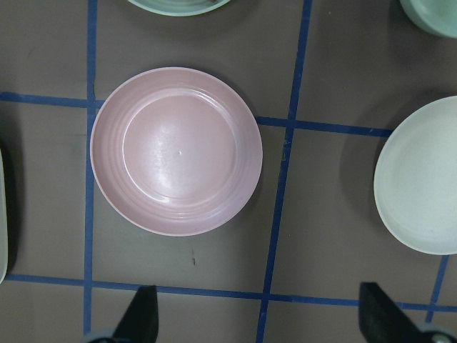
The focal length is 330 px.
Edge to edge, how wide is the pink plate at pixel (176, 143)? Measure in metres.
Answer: My estimate is 0.205 metres.
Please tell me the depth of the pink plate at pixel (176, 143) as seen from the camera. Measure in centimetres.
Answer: It's 41.2 centimetres away.
